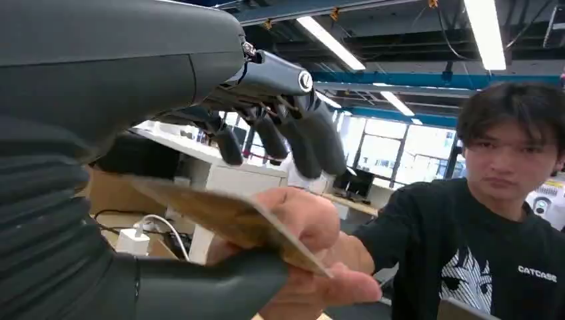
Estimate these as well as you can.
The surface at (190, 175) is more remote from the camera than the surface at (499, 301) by three hundred fifty-one millimetres.
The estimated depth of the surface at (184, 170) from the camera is eight hundred ninety-eight millimetres.
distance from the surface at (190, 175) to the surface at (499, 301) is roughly eight hundred forty-five millimetres
